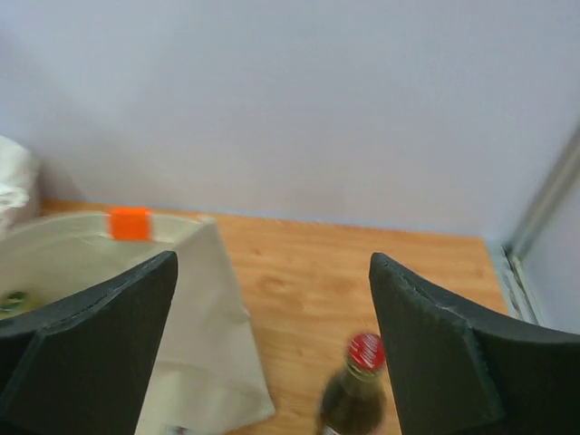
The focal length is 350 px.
The bottle at column 361, row 393 lies at roughly 0.254 metres from the camera.
In this photo, of pixel column 548, row 294 and pixel column 32, row 304, the one closer to the camera is pixel column 32, row 304.
The direct distance between pixel column 33, row 366 and the bottle at column 361, row 393 works out to 0.236 metres.
In this photo, of pixel column 468, row 99 and pixel column 215, row 135, the one closer to the camera is pixel column 468, row 99.
The distance separating pixel column 429, row 172 and pixel column 548, row 294 is roughly 0.263 metres.
Relative to the camera, pixel column 467, row 84 sits at a depth of 0.469 metres.
The photo places pixel column 33, row 366 at a depth of 0.066 metres.
The straight-line distance between pixel column 468, row 99 and pixel column 32, row 304 is 0.575 metres.
